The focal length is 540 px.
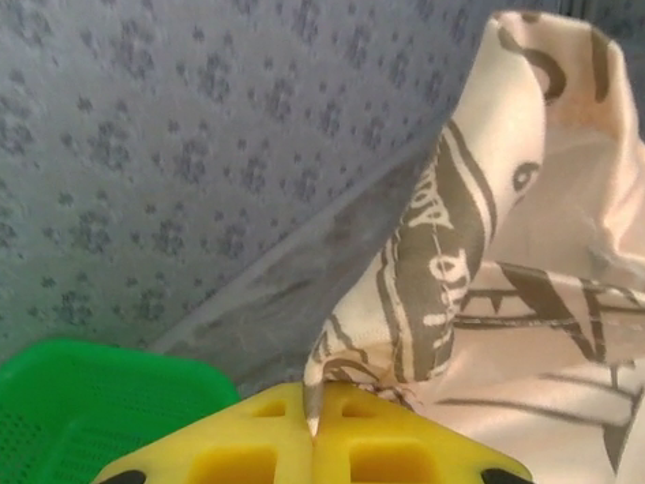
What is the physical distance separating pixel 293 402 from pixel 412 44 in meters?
0.640

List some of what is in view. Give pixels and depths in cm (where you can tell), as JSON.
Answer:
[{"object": "t-shirt", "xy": [514, 242]}, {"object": "basket", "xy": [11, 431], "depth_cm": 49.9}]

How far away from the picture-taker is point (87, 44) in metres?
0.401

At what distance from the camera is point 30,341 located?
1.670ft

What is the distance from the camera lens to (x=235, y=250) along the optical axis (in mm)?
632

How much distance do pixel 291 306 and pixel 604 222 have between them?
0.520 m

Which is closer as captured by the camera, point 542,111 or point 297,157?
point 542,111

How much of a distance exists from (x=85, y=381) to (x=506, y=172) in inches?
20.39

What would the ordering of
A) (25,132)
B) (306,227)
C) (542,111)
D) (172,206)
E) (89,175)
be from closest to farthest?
(542,111) → (25,132) → (89,175) → (172,206) → (306,227)

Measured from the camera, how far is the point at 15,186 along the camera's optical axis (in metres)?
0.422

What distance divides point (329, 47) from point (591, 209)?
519 millimetres

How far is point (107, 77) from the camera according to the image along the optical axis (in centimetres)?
42.6

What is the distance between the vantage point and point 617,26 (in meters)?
0.826

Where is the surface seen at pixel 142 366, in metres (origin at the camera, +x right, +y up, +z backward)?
(-0.158, -0.109, -0.469)

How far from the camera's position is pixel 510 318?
3.62 inches

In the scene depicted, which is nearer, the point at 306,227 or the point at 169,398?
the point at 169,398

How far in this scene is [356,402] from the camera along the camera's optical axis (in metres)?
0.083

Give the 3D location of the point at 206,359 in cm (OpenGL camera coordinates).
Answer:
(-12.4, -12.5, -57.3)
